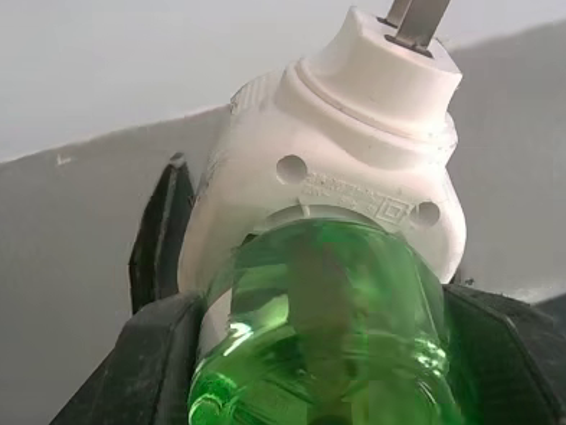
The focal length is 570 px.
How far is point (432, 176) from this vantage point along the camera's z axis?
0.100 meters

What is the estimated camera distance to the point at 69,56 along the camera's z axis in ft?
1.500

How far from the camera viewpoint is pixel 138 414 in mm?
64

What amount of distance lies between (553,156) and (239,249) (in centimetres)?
62.6

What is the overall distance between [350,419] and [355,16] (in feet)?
0.215

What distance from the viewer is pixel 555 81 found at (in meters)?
0.610

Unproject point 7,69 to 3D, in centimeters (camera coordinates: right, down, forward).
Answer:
(-21.0, -10.8, 44.3)

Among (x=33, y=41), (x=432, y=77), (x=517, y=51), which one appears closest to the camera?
(x=432, y=77)

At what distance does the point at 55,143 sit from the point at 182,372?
0.657 meters

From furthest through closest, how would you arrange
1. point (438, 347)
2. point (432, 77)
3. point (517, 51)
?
point (517, 51) > point (432, 77) > point (438, 347)

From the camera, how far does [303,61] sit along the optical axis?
104 mm

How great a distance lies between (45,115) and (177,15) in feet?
0.687

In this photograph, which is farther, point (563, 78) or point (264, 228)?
point (563, 78)

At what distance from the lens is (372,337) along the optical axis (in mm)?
72

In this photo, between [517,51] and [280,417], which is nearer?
[280,417]

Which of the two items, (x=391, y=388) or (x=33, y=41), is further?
(x=33, y=41)

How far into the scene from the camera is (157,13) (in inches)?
17.06

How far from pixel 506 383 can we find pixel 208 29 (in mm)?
463

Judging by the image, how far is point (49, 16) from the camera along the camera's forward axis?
1.277 ft

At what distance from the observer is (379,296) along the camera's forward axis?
7.9 cm

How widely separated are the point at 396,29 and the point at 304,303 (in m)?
0.057

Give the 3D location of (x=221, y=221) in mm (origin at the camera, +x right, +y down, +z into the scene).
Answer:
(-11, 2, 102)

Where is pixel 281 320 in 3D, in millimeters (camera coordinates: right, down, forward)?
(0, 14, 74)
